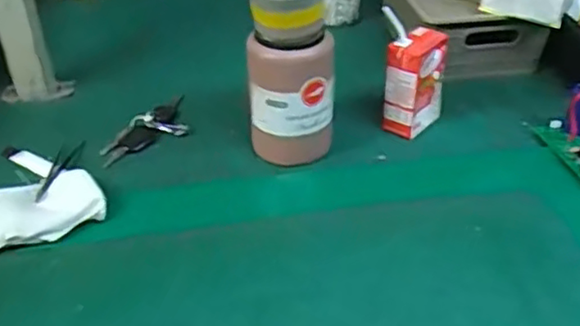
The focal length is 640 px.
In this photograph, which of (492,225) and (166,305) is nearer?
(166,305)

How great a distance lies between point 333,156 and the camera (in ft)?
2.364

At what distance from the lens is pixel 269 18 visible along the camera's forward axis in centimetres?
61.5

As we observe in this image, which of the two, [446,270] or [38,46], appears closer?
[446,270]

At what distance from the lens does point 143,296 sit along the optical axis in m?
0.539

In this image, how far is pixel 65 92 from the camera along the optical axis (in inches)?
33.05

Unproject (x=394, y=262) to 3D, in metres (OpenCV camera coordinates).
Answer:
(0.090, 0.086, 0.553)

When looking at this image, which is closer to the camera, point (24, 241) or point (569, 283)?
point (569, 283)

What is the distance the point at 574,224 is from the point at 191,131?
421mm

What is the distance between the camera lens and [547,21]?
29.92 inches

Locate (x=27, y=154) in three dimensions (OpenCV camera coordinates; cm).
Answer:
(-29.4, -1.0, 72.2)

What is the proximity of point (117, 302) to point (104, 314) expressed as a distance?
0.015 metres

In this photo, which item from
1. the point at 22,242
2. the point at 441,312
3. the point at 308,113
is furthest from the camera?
the point at 308,113

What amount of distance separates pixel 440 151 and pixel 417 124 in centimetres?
4.2

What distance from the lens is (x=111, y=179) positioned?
0.676 meters

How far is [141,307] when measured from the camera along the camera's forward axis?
20.74 inches

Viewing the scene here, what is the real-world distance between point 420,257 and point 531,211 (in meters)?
0.135

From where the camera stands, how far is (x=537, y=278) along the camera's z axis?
540 millimetres

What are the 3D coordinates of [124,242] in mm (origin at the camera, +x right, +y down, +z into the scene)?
(-156, 75, 605)

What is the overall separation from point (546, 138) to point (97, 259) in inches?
19.57

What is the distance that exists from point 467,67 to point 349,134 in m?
0.191

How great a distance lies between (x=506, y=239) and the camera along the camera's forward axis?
0.580m

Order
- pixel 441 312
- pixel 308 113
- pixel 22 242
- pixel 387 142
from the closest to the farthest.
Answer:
pixel 441 312
pixel 22 242
pixel 308 113
pixel 387 142
